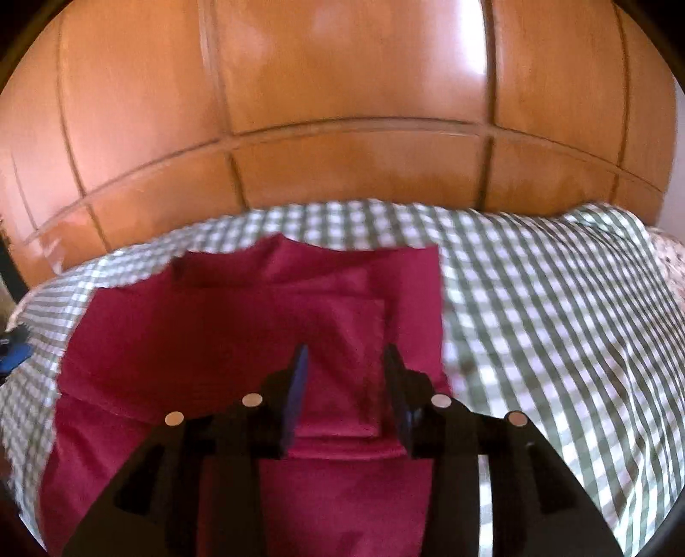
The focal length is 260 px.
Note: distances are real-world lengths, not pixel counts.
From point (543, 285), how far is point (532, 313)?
0.168 feet

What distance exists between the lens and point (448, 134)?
0.31 metres

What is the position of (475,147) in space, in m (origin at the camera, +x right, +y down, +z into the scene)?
(0.195, -0.205, 0.316)

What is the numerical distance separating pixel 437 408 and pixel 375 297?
131 millimetres

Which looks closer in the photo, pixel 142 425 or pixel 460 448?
pixel 460 448

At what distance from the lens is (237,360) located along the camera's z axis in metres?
0.18

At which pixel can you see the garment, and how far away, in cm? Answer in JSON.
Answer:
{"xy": [213, 342], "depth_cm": 18.9}

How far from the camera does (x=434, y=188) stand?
36.8cm

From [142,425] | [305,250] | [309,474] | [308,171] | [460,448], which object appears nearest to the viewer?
[460,448]

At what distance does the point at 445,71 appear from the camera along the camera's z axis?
242 mm

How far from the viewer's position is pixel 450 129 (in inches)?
11.88

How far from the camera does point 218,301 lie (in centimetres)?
20.9

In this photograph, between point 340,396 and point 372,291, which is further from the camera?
point 372,291

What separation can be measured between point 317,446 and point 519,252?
11.87 inches

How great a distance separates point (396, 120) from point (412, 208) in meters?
0.12

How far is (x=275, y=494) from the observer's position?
0.379 feet

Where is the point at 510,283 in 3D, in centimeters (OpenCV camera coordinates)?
(18.1, -0.2, 24.3)

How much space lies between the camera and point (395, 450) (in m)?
0.13
